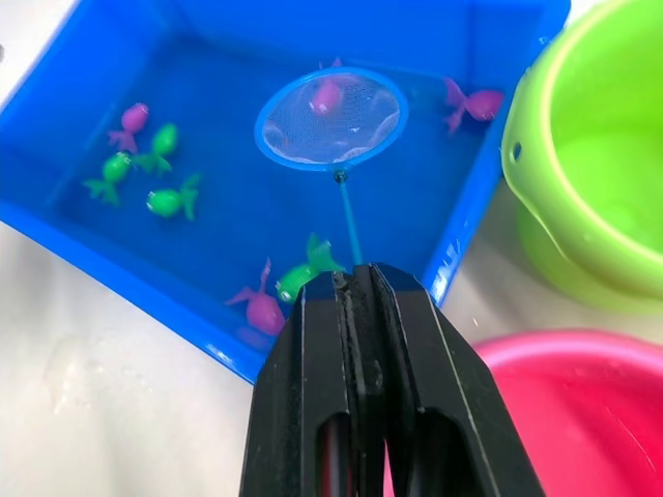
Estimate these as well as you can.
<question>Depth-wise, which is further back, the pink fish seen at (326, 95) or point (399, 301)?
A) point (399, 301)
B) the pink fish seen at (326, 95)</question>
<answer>B) the pink fish seen at (326, 95)</answer>
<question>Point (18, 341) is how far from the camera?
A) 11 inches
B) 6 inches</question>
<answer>A) 11 inches</answer>
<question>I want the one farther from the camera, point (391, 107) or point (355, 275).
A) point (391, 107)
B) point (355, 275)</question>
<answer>A) point (391, 107)</answer>
